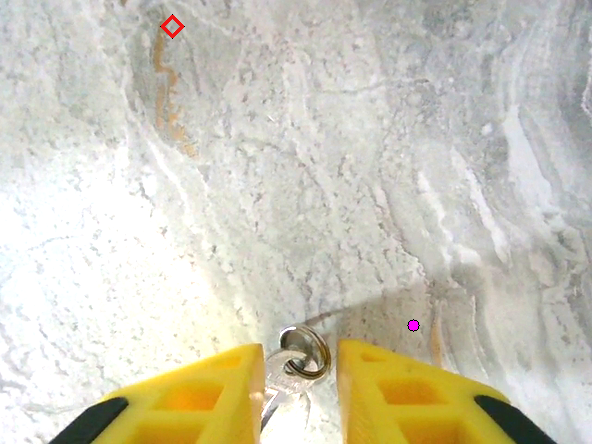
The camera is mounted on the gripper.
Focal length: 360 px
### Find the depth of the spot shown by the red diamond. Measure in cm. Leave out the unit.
8.6

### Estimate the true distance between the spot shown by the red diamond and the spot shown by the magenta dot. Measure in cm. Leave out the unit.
9.7

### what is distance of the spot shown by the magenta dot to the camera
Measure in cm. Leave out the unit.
9.6

